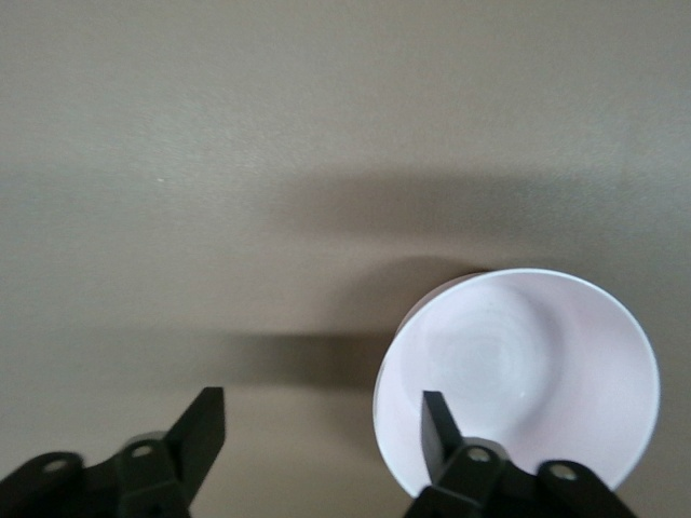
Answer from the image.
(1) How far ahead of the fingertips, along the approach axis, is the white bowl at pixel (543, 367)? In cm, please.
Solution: Along the tool axis, the white bowl at pixel (543, 367) sits beyond the tool tip by 6 cm.
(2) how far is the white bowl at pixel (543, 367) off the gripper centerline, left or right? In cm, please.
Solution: Taken left-right from the claw, the white bowl at pixel (543, 367) is located 11 cm right.
